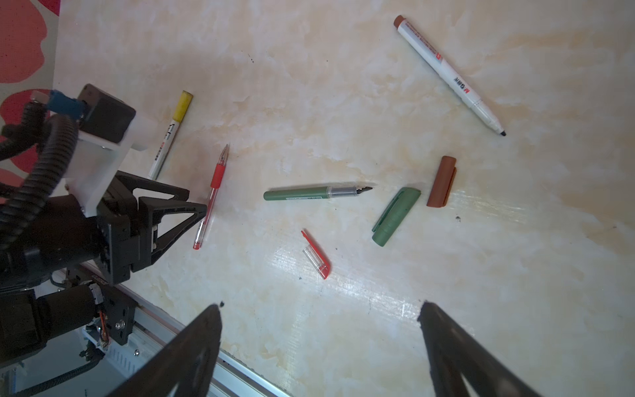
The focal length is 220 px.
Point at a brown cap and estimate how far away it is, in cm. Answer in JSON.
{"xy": [442, 182], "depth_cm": 18.6}
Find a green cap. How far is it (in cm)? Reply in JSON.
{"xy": [395, 217], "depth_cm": 19.8}
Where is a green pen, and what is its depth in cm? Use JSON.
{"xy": [309, 193], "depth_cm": 23.2}
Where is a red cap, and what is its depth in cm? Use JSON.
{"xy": [317, 255], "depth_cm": 23.7}
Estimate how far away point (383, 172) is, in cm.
21.3
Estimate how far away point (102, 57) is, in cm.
39.3
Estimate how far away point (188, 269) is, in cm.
31.2
